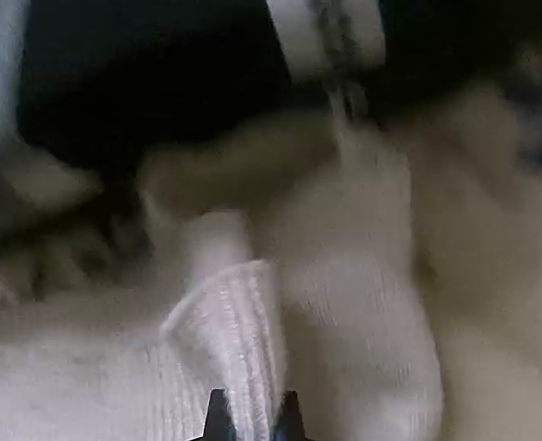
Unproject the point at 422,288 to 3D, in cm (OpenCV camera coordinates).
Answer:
(6.0, 2.6, 17.8)

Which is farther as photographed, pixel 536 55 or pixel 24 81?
pixel 536 55

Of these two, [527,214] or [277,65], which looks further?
[527,214]

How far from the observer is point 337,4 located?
0.114 meters

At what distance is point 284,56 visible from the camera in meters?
0.127

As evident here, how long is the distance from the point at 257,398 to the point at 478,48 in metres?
0.143

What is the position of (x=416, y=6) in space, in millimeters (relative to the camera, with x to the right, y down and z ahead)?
(42, -62, 121)

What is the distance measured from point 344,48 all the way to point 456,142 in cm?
8.1

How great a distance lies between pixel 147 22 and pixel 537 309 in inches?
6.49

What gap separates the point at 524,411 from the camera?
0.147 m

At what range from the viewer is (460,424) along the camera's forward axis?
155mm

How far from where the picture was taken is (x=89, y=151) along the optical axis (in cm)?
15.2

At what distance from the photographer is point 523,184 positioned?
0.546 ft

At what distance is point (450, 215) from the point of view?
0.178m

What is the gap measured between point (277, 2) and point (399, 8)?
3.4 cm

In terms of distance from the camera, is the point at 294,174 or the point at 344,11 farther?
the point at 294,174

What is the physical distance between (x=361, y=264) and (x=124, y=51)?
102 mm

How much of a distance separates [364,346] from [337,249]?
0.112 ft

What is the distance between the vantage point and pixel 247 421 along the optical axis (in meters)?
0.109

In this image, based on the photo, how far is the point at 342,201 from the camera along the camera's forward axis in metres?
0.167

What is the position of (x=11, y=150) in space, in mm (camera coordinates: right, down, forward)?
(-90, -27, 145)

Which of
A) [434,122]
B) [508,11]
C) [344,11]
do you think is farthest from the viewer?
[434,122]

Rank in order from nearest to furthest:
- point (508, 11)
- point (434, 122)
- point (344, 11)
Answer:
point (344, 11) → point (508, 11) → point (434, 122)
